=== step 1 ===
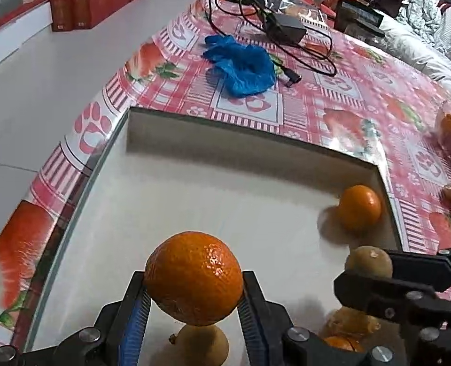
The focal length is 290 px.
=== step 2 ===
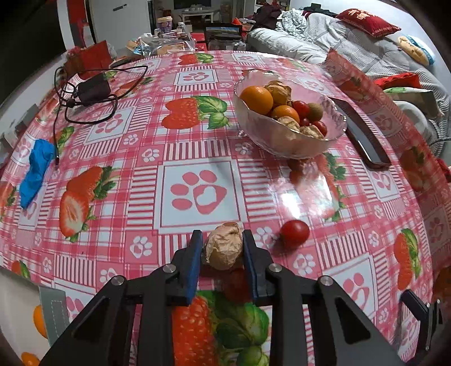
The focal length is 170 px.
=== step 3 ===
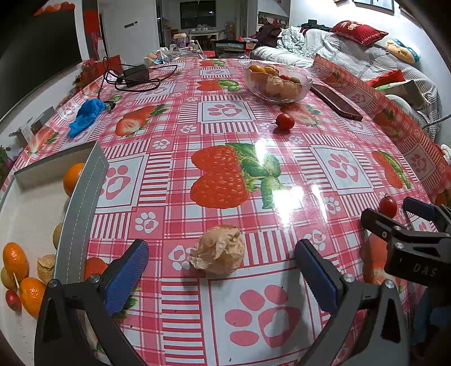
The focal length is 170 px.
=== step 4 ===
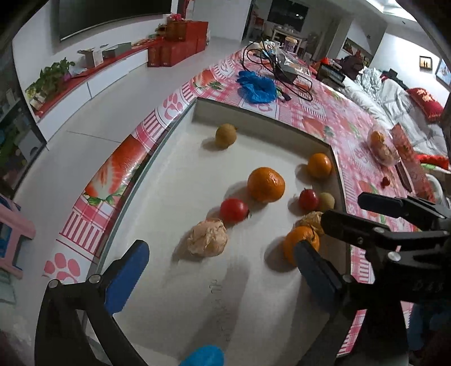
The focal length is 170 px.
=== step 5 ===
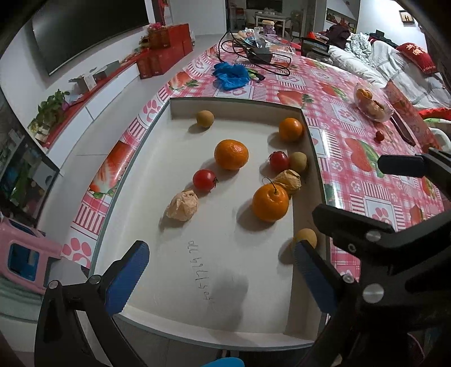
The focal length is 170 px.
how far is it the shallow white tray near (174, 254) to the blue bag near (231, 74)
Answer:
About 37.6 cm.
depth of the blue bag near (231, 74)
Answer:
About 32.8 cm.
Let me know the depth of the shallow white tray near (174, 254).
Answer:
About 15.4 cm.
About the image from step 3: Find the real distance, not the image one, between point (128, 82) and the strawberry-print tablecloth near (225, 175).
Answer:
About 39.1 cm.
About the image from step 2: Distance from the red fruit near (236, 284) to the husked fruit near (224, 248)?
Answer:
About 2.9 cm.
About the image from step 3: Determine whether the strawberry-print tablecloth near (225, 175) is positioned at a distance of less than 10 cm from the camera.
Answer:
No.
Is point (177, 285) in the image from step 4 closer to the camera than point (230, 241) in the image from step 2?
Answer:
No.
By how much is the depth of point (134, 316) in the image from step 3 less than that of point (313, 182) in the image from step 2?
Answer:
7.5 cm.
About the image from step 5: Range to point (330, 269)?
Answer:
About 6.9 cm.
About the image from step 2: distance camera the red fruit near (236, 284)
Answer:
About 10.1 cm.
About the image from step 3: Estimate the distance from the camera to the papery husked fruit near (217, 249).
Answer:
About 8.3 cm.
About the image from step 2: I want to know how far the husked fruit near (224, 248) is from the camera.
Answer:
About 9.9 cm.
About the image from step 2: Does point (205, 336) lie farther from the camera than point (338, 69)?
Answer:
No.
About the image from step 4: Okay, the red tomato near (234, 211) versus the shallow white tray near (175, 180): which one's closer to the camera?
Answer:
The red tomato.
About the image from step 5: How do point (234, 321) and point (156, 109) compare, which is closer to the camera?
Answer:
Point (234, 321).
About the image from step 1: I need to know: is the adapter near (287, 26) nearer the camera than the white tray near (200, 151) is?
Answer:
No.
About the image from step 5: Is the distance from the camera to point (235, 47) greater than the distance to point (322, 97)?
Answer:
Yes.
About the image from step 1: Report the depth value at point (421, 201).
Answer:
About 25.8 cm.
